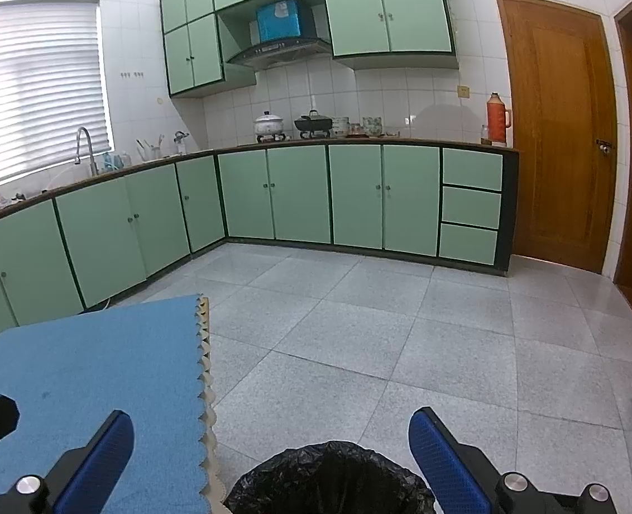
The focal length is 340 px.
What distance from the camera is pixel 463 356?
1.253m

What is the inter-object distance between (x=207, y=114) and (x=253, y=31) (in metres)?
0.962

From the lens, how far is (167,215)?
85.41 inches

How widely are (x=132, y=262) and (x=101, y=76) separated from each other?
1555 mm

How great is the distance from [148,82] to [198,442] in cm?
302.9

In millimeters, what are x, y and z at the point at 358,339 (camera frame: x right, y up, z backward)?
(181, -344, -1409)

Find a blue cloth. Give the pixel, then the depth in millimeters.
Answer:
(91, 380), 421 millimeters

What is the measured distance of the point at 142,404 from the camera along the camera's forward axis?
14.82 inches

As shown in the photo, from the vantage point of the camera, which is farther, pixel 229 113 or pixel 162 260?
pixel 229 113

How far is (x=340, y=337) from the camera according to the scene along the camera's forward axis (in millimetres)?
1433

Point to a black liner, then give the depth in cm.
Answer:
[329,469], 53.2 cm

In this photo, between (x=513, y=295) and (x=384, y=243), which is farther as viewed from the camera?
(x=384, y=243)

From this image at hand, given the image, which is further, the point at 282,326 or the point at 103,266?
the point at 103,266

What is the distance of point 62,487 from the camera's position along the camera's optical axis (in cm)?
5.4

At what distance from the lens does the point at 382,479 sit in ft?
1.633

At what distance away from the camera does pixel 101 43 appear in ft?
6.285

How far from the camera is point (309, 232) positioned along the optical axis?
245.2 cm

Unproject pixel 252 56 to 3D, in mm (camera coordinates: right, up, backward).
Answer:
(-415, 1534, -2243)

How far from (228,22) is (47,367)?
2.901m
